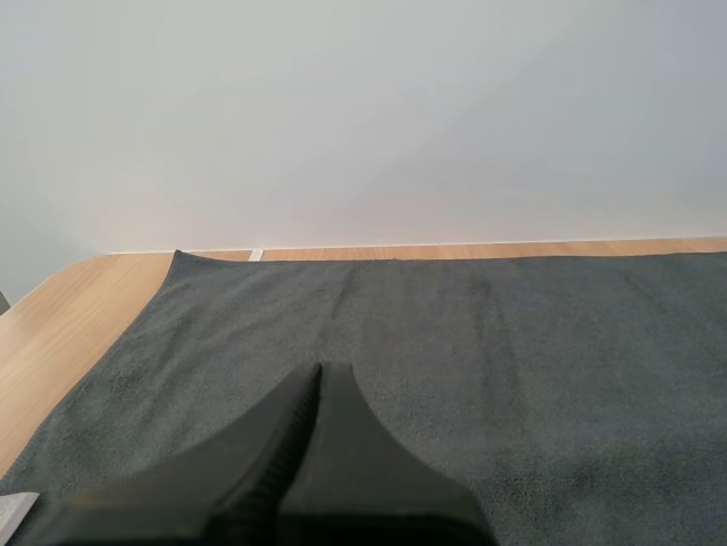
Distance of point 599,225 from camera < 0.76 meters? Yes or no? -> yes
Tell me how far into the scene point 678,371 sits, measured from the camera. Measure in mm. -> 310 millimeters
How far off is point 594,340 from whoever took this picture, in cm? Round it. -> 34 centimeters
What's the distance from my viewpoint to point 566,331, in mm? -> 350 millimeters
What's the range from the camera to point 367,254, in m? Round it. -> 0.48 meters
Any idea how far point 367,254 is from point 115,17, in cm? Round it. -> 32 centimeters
